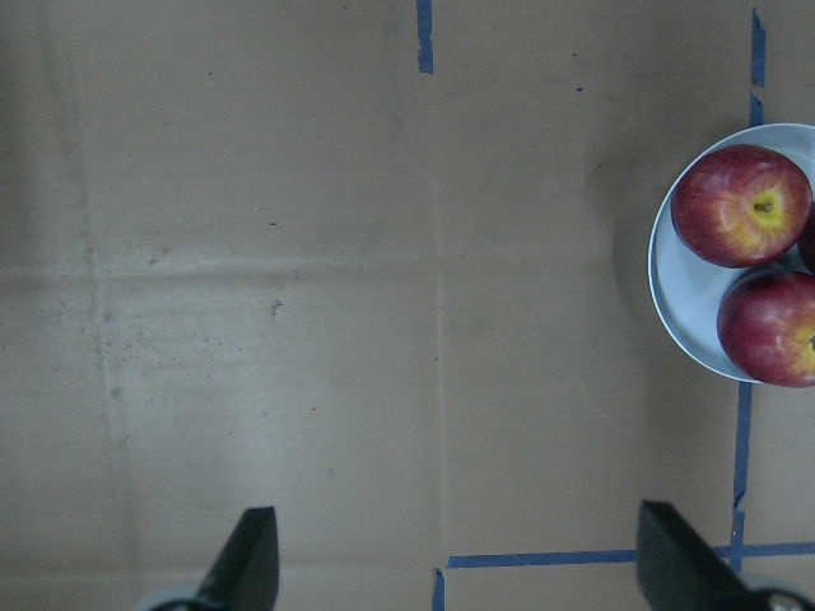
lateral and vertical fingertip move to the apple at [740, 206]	188mm right / 98mm up
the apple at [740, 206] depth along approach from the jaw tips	214mm
